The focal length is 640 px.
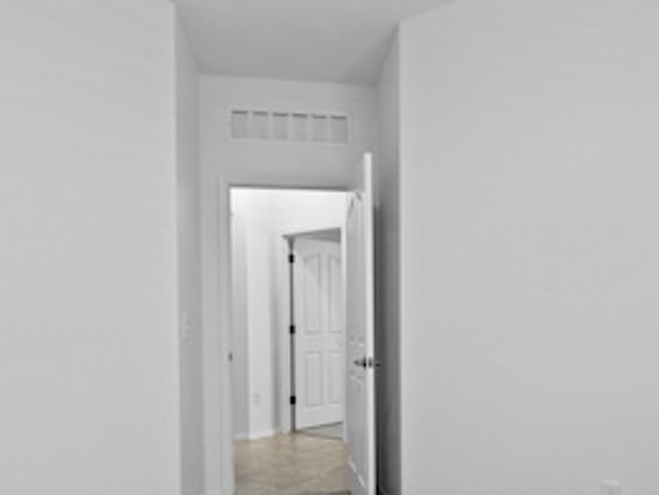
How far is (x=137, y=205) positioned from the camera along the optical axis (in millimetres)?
3188

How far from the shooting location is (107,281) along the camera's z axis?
3.04 metres

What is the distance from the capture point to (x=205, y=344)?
4092 millimetres

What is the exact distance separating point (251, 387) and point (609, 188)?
4.31 m

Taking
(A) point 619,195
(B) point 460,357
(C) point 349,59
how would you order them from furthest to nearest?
(C) point 349,59, (B) point 460,357, (A) point 619,195

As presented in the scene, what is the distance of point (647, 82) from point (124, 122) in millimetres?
2314

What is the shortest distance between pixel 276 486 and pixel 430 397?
66.3 inches

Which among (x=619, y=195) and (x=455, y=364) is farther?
(x=455, y=364)

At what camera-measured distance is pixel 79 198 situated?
9.76 feet

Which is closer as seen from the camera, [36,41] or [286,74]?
[36,41]

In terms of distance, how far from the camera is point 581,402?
2.59 metres

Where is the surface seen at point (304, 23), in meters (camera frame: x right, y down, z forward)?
(-0.10, -1.15, 3.55)

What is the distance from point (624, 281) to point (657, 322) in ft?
0.69

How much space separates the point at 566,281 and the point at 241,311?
3.92 m

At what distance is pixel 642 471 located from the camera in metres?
2.37

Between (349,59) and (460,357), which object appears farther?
(349,59)

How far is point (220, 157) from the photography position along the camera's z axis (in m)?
4.23

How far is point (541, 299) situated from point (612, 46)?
43.2 inches

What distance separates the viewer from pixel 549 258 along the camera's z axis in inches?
108

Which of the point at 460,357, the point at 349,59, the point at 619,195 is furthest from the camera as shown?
the point at 349,59

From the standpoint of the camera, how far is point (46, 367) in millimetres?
2790

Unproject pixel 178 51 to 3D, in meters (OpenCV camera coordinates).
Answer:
(-0.73, -0.96, 3.47)

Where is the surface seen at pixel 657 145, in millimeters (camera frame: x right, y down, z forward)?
(1319, -401, 2459)
